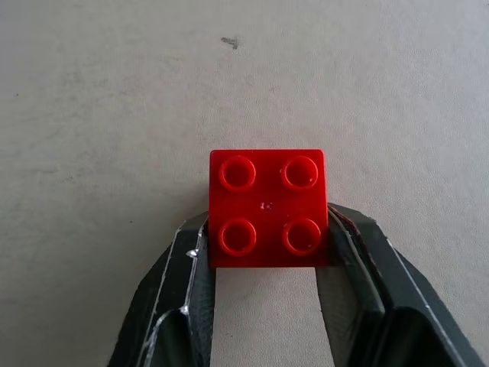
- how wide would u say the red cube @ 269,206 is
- 3.1 cm
